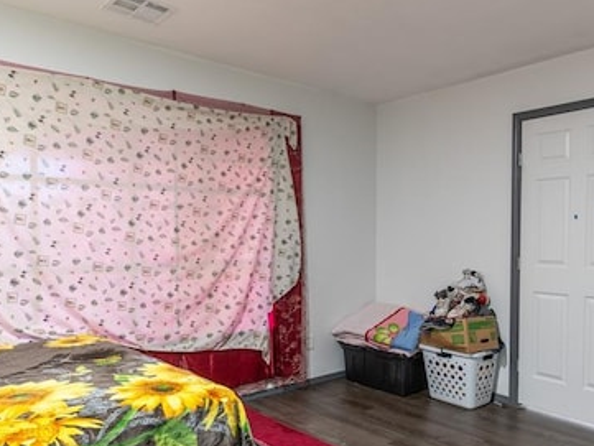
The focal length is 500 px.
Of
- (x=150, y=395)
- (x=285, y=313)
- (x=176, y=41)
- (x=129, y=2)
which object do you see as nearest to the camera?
(x=150, y=395)

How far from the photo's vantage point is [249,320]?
11.9 feet

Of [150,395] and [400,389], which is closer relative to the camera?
[150,395]

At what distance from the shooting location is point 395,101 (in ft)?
14.4

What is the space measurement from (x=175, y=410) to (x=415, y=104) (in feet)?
10.9

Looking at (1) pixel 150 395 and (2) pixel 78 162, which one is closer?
(1) pixel 150 395

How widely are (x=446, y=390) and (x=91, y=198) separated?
272cm

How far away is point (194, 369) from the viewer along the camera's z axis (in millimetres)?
3380

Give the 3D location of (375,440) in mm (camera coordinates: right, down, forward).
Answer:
(480, 1311, 2888)

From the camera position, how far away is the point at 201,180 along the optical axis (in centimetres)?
343

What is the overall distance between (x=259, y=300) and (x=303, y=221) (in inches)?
29.0

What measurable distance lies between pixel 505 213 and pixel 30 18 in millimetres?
3201

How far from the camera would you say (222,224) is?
11.5 feet

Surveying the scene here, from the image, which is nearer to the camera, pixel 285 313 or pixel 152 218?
pixel 152 218

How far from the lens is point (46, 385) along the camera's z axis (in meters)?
1.88

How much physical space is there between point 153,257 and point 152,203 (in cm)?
34

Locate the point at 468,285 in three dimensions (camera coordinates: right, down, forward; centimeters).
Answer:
(132, 48, 370)

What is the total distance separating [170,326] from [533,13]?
281 centimetres

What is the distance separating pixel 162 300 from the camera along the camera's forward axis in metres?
3.23

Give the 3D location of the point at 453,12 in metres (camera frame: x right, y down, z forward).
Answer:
(0.84, -1.11, 2.67)

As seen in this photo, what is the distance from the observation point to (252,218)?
3.65 m

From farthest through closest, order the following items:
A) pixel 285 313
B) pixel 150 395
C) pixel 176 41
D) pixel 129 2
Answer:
pixel 285 313
pixel 176 41
pixel 129 2
pixel 150 395

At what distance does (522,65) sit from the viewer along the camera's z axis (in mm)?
3423
